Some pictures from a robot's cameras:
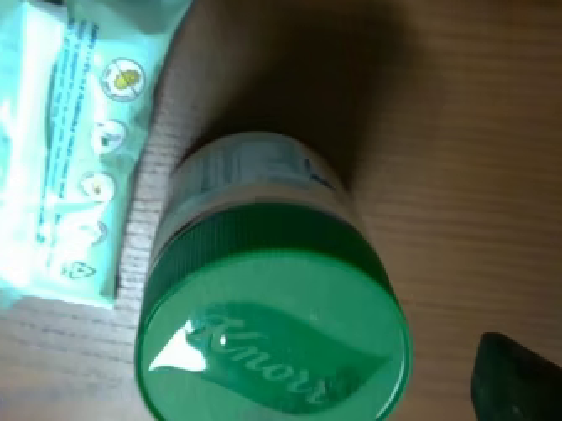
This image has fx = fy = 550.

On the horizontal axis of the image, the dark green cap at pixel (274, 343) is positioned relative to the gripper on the right.
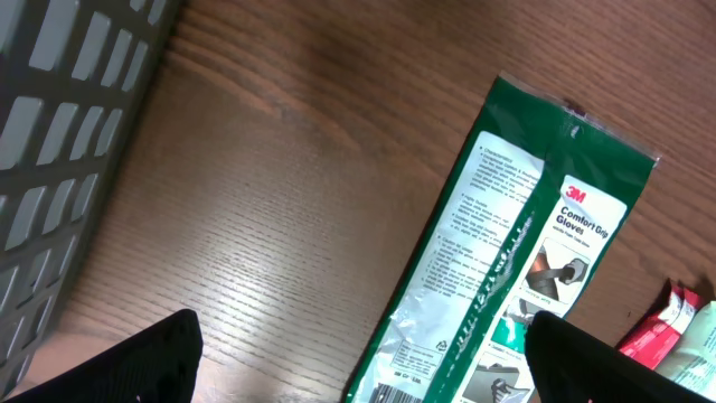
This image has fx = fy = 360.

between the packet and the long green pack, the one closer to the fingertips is the long green pack.
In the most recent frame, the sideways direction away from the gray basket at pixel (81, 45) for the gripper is right.
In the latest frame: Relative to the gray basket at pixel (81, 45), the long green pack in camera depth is farther.
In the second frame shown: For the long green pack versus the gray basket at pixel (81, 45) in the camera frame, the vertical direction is down.
